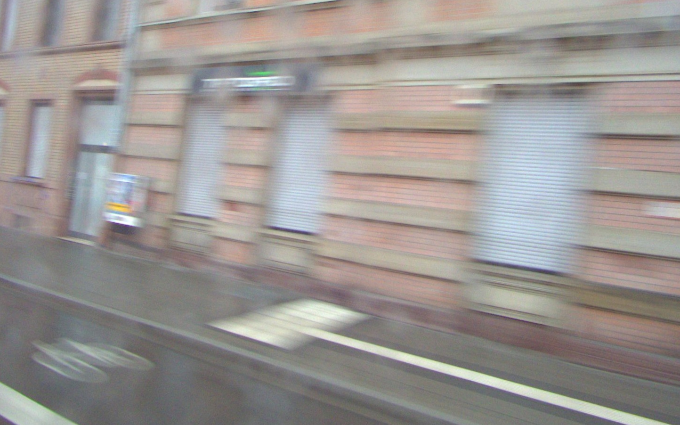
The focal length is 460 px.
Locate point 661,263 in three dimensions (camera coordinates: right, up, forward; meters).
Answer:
(3.72, -0.57, 5.58)

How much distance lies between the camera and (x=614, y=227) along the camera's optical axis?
577cm

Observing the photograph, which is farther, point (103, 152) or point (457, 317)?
point (103, 152)

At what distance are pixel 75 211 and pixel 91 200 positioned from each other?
1.82 ft

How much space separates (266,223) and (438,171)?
335 cm

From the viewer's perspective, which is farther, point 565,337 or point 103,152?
point 103,152

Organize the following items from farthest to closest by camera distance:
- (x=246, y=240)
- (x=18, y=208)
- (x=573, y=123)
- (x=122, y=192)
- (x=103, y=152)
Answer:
(x=18, y=208)
(x=103, y=152)
(x=122, y=192)
(x=246, y=240)
(x=573, y=123)

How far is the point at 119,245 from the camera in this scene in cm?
983

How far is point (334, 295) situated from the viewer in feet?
24.4

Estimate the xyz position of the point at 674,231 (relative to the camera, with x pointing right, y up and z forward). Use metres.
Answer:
(3.85, -0.21, 5.56)

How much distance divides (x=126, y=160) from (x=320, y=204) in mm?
4889

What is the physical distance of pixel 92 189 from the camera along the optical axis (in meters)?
11.0

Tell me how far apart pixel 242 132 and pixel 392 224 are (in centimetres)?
351

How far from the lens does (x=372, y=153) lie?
7435mm

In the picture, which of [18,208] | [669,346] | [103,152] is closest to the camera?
[669,346]

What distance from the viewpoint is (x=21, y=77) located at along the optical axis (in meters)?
12.1

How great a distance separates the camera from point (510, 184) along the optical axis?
6.62 metres

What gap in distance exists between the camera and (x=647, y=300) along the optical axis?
18.3ft

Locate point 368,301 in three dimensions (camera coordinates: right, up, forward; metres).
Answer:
(0.43, -1.29, 6.99)

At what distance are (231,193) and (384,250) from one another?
10.5 feet

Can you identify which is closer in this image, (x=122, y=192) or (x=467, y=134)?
(x=467, y=134)

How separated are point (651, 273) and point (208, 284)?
629 centimetres

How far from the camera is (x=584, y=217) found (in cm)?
601
